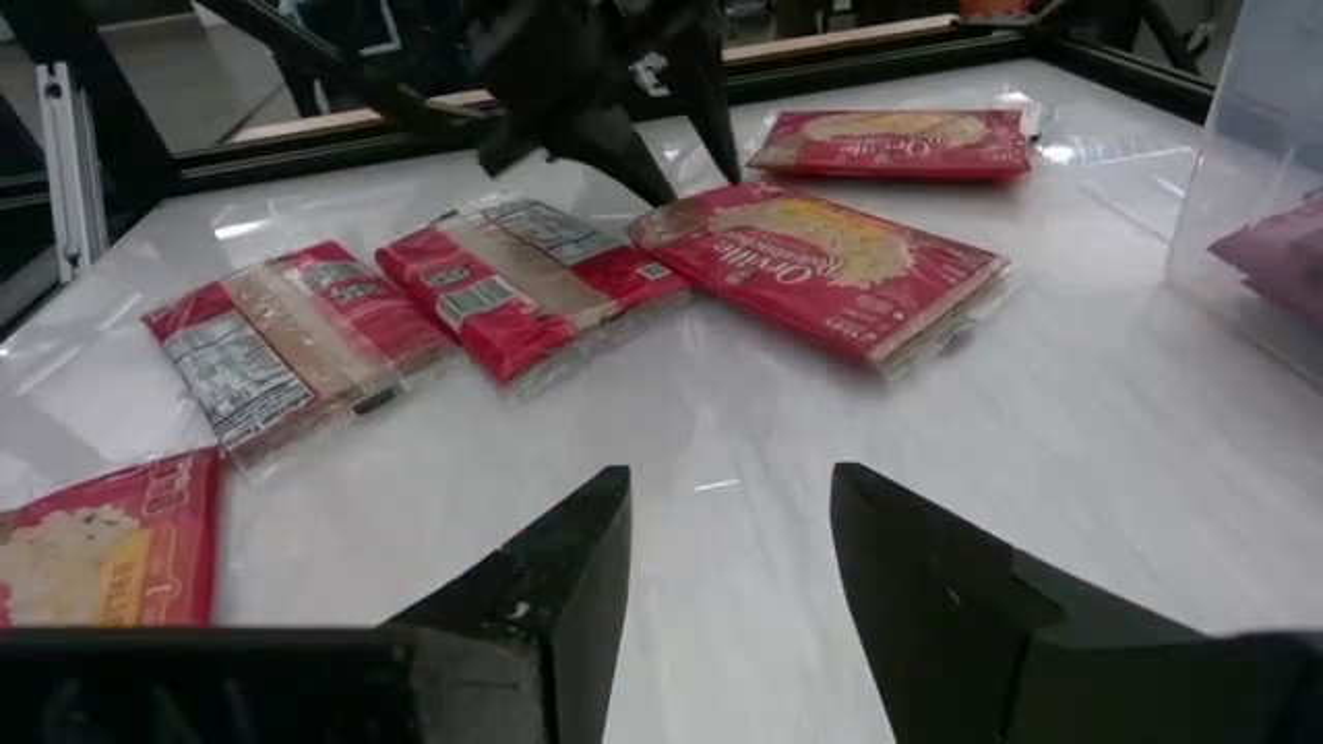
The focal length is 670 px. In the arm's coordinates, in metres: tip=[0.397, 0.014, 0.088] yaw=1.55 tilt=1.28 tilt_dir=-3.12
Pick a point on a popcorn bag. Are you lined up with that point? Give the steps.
Popcorn bag: at (871, 286)
Going straight down, the gripper lands at: (756, 735)
Gap right in the image ≈ 0.068 m
Gap up in the image ≈ 0.175 m
Image right, in the arm's axes = (cos(yaw), sin(yaw)) = (cos(1.55), sin(1.55)) = (0.021, 1.000)
Image up, in the arm's axes = (-sin(yaw), cos(yaw)) = (-1.000, 0.021)
Move = gap right × image right + gap up × image up = 0.068 × (0.021, 1.000) + 0.175 × (-1.000, 0.021) = (-0.174, 0.072) m
Goal = tip + move = (0.397, 0.014) + (-0.174, 0.072) = (0.223, 0.086) m
Distance to move = √((-0.174)² + 0.072²) = 0.188 m
Lined up (within 0.02 m)? 0.188 ≥ 0.02, so no
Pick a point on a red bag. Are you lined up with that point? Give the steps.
Red bag: at (296, 339)
Going straight down, the gripper lands at: (756, 735)
Gap right in the image ≈ -0.189 m
Gap up in the image ≈ 0.171 m
Image right, in the arm's axes = (cos(yaw), sin(yaw)) = (cos(1.55), sin(1.55)) = (0.021, 1.000)
Image up, in the arm's axes = (-sin(yaw), cos(yaw)) = (-1.000, 0.021)
Move = gap right × image right + gap up × image up = -0.189 × (0.021, 1.000) + 0.171 × (-1.000, 0.021) = (-0.175, -0.185) m
Goal = tip + move = (0.397, 0.014) + (-0.175, -0.185) = (0.222, -0.171) m
Distance to move = √((-0.175)² + (-0.185)²) = 0.255 m
Lined up (within 0.02 m)? 0.255 ≥ 0.02, so no
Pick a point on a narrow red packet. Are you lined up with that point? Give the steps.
Narrow red packet: at (962, 145)
Going straight down, the gripper lands at: (756, 735)
Gap right in the image ≈ 0.153 m
Gap up in the image ≈ 0.311 m
Image right, in the arm's axes = (cos(yaw), sin(yaw)) = (cos(1.55), sin(1.55)) = (0.021, 1.000)
Image up, in the arm's axes = (-sin(yaw), cos(yaw)) = (-1.000, 0.021)
Move = gap right × image right + gap up × image up = 0.153 × (0.021, 1.000) + 0.311 × (-1.000, 0.021) = (-0.308, 0.160) m
Goal = tip + move = (0.397, 0.014) + (-0.308, 0.160) = (0.089, 0.174) m
Distance to move = √((-0.308)² + 0.160²) = 0.347 m
Lined up (within 0.02 m)? 0.347 ≥ 0.02, so no
